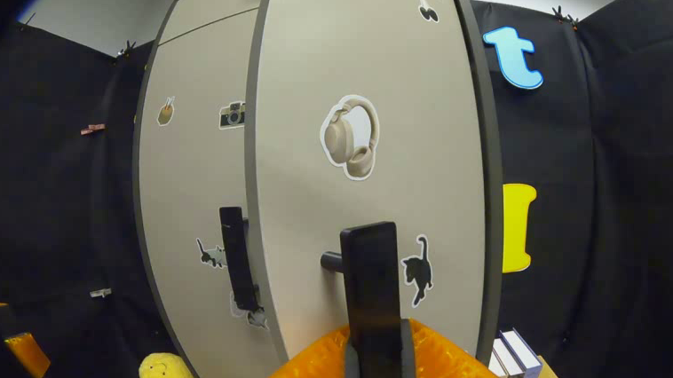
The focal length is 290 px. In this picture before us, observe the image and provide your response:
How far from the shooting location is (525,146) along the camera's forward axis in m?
0.557

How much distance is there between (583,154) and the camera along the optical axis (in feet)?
1.713

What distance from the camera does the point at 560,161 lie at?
0.537m

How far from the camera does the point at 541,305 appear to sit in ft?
1.771

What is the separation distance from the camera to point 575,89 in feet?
1.720

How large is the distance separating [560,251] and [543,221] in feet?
0.367

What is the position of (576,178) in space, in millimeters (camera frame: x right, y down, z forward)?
(597, -34, 527)

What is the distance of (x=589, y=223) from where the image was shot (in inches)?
20.39

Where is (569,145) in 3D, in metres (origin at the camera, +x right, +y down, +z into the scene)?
(0.578, -0.133, 0.531)

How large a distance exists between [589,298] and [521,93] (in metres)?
0.686

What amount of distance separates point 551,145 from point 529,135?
0.070 m

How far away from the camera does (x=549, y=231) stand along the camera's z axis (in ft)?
1.781

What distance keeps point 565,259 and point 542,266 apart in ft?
0.241

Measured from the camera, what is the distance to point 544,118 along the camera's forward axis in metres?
0.545

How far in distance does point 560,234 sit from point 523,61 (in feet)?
1.714

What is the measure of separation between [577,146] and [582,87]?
8.49 inches

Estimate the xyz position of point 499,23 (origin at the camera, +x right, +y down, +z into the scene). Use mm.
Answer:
(424, -531, 564)

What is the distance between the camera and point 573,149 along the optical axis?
20.83 inches
